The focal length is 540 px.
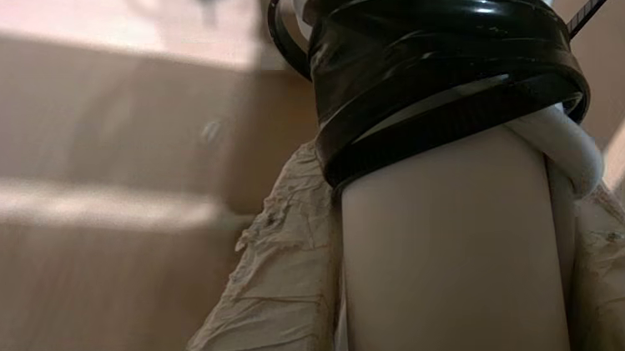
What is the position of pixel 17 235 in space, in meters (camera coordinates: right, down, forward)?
(-0.132, 0.028, 0.265)

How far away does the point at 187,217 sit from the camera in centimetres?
27.8

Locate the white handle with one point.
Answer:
(457, 283)

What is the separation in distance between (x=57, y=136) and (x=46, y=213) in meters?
0.045

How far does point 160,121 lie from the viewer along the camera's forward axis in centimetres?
30.9

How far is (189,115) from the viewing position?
0.315m

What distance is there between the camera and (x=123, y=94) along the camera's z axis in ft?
1.032

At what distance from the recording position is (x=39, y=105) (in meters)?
0.301

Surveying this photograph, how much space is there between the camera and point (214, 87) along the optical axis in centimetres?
33.1

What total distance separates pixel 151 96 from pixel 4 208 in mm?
93

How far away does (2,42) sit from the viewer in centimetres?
32.1

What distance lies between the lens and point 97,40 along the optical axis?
0.327 m

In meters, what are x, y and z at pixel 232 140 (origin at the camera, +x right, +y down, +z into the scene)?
(-0.044, -0.019, 0.311)

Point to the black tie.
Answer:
(444, 58)

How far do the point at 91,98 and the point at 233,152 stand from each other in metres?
0.080
